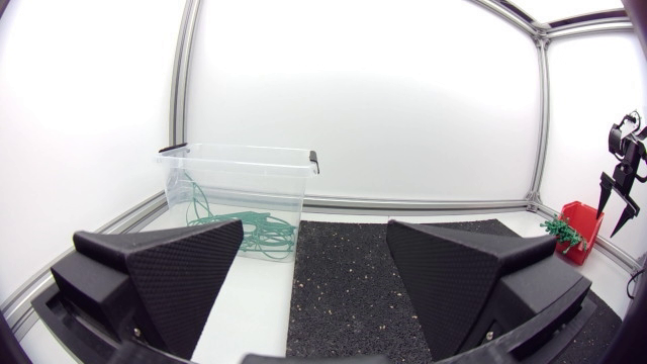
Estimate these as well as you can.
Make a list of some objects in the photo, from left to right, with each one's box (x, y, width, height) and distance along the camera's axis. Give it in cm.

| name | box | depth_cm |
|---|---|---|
| clear plastic storage box | [158, 144, 160, 118] | 33.1 |
| green cable | [185, 172, 111, 88] | 35.9 |
| black rubber mat | [286, 219, 335, 144] | 27.5 |

